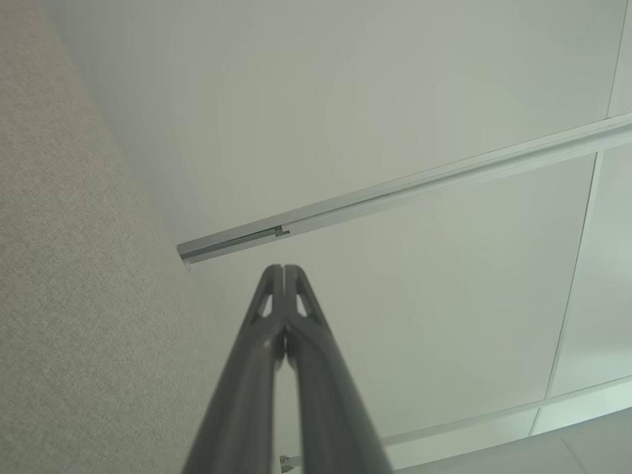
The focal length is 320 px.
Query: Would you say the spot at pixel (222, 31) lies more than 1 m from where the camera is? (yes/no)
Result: no
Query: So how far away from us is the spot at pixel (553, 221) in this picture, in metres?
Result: 0.875
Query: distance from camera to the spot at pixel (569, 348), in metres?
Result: 1.126
